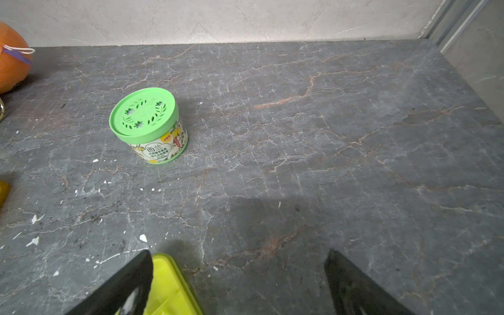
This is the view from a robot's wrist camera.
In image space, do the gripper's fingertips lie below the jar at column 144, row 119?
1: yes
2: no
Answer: 1
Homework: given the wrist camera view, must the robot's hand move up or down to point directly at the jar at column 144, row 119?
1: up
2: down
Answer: 1
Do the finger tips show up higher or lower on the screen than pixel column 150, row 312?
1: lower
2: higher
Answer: 2
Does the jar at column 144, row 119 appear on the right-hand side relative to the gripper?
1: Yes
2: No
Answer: 2
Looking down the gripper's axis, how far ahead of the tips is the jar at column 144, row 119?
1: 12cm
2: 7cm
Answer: 1
